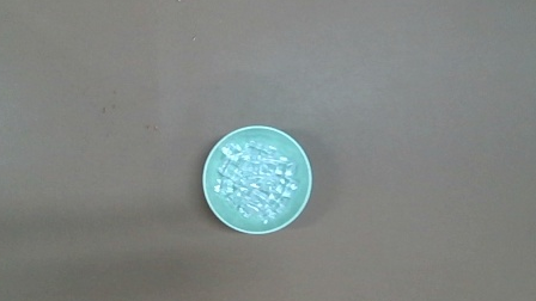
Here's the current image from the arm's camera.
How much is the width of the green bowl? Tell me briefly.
Edge to edge, the green bowl spans 13.7 centimetres.
